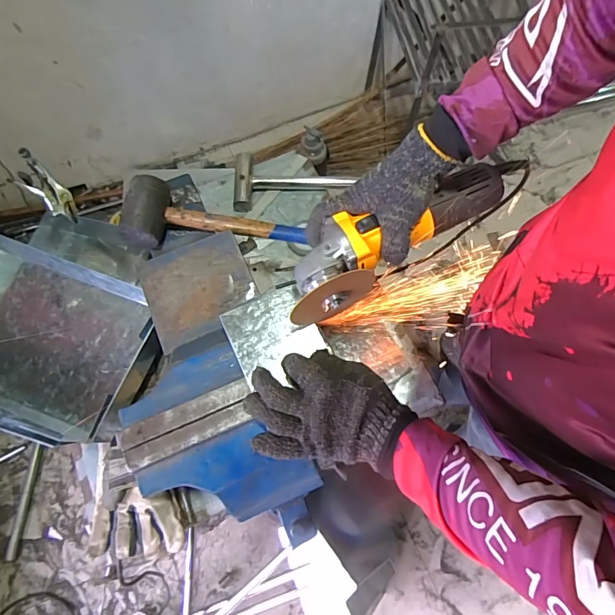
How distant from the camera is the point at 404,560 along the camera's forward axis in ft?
3.65

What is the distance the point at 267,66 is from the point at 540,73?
4.148 feet

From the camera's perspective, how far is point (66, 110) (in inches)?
47.72

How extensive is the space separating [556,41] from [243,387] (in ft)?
1.42

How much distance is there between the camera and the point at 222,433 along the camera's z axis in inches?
18.39

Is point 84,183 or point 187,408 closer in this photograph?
point 187,408

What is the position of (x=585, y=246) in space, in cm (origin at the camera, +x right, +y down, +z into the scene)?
(17.7, -3.9, 26.9)

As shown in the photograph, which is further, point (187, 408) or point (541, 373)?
point (187, 408)

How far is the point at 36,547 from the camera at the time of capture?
1.09 meters

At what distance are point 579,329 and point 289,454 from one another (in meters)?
0.29

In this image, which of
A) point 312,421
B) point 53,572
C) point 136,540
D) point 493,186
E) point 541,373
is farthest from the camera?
point 53,572

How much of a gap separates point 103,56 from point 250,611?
4.668 feet

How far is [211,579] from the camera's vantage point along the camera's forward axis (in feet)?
3.53

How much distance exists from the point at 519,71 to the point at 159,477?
0.52m

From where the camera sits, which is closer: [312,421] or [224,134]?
[312,421]

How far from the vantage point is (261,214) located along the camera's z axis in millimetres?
870

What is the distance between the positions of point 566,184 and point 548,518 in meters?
1.51

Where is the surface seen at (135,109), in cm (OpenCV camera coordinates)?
(-53.7, -61.8, 132.2)

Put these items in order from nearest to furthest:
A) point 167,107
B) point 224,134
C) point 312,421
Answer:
1. point 312,421
2. point 167,107
3. point 224,134

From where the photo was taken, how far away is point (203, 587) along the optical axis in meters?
1.07

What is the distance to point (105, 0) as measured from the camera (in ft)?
3.39

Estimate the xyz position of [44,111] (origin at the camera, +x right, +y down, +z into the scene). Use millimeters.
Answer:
(-737, -549, 1184)

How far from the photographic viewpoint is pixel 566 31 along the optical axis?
337 mm
